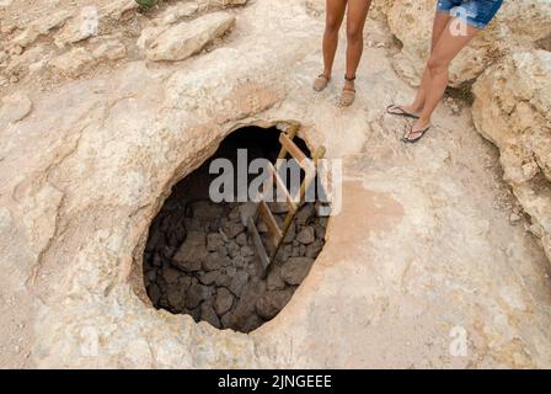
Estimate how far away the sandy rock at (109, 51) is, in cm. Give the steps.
Edge pixels: (93, 57), (125, 46)
Real size ≈ 34.1 cm
Size in pixels = √((125 − 93)² + (57 − 46)²) = 34 px
Focal length ≈ 420 px
Distance = focal length × real size / size in pixels = 420 × 34.1 / 34 = 421.2 cm
